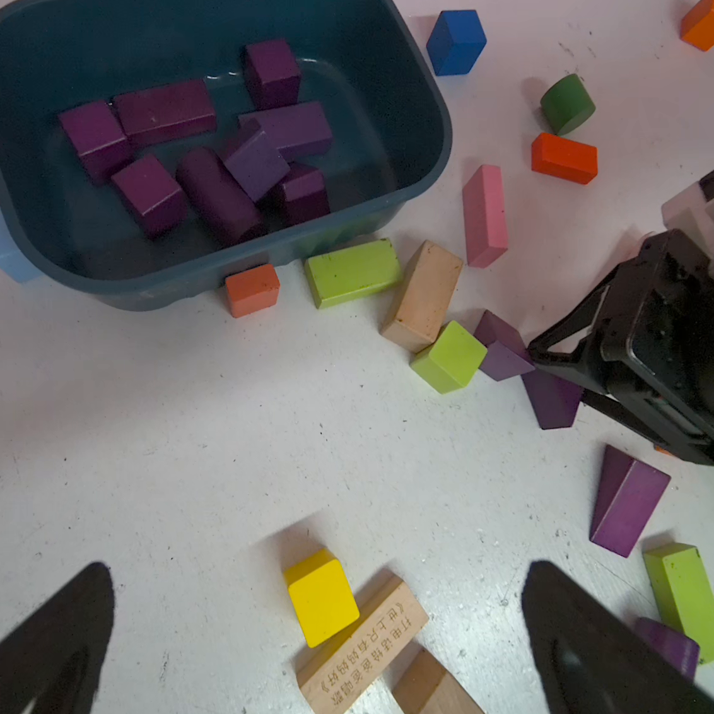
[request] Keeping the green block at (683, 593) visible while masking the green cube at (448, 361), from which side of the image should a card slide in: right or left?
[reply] left
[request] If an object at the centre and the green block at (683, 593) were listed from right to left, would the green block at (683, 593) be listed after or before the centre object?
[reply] before
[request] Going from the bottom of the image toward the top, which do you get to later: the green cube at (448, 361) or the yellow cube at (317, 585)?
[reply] the green cube
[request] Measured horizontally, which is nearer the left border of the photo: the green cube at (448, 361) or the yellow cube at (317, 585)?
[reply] the yellow cube
